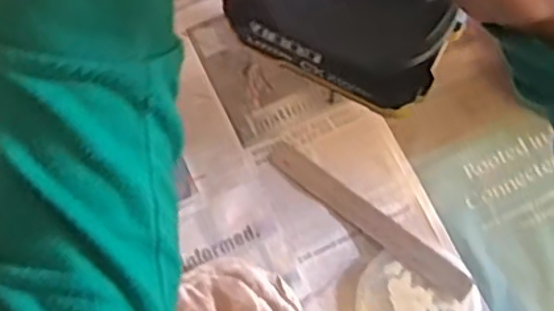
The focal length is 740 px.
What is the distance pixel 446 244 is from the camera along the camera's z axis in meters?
0.727

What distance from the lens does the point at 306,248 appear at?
0.732m

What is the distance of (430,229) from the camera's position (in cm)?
73.3

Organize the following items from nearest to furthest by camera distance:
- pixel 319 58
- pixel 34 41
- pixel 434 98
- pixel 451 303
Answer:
pixel 34 41 < pixel 319 58 < pixel 451 303 < pixel 434 98

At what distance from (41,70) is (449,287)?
52.9 cm

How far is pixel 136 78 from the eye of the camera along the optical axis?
27.6 centimetres

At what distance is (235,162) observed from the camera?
0.760m

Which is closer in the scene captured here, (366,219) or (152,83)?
(152,83)

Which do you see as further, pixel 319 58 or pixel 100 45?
pixel 319 58

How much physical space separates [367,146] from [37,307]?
0.518m

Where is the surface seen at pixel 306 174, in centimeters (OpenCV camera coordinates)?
(3.0, 1.9, 75.5)

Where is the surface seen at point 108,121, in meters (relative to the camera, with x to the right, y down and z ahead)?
(-0.063, -0.013, 0.276)

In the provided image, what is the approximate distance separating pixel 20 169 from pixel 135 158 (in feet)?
0.143

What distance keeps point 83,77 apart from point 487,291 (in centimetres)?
54.7

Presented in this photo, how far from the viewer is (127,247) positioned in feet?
0.968

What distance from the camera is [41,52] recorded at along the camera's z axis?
0.259 m

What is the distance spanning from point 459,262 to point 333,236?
124 millimetres

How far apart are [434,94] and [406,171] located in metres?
0.091

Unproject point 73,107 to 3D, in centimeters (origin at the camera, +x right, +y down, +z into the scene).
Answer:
(-7.4, -1.8, 26.7)

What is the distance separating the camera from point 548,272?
713 mm

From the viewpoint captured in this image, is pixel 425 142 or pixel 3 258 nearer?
pixel 3 258

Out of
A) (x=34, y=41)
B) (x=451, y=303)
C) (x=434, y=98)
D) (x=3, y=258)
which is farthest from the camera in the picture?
(x=434, y=98)

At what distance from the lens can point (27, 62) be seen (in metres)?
0.259
